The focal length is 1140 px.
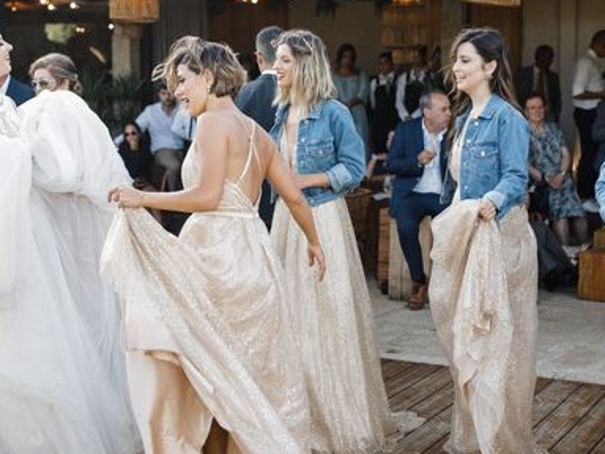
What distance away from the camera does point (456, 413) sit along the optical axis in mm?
5140

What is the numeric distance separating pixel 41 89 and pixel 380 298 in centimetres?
401

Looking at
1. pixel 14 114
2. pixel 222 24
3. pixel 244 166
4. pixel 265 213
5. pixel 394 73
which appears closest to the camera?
pixel 244 166

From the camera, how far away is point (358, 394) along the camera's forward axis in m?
5.28

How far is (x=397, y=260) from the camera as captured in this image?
29.6ft

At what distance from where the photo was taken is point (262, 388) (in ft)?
13.9

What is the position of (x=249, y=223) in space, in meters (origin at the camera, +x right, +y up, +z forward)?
(-0.20, 0.01, 4.25)

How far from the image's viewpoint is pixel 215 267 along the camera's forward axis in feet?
13.8

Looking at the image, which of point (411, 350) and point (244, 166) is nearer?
point (244, 166)

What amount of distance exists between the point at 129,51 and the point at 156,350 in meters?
12.2

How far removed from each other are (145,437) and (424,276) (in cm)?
475

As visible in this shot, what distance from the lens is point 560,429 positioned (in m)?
5.60

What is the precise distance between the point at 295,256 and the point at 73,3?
12.6 metres

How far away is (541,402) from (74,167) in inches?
108

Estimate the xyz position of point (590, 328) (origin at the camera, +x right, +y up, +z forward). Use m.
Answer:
(1.98, -0.70, 7.90)

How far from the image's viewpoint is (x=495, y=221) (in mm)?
4903

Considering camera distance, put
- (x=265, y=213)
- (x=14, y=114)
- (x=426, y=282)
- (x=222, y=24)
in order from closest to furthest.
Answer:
(x=14, y=114) < (x=265, y=213) < (x=426, y=282) < (x=222, y=24)

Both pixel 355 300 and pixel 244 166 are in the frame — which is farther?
pixel 355 300

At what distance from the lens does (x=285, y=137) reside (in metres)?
5.53

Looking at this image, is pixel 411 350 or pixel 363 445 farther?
pixel 411 350

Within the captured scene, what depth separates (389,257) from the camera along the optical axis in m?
9.10

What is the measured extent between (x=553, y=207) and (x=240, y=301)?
590cm

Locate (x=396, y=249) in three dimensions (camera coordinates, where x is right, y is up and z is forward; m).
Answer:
(0.74, -0.18, 9.01)
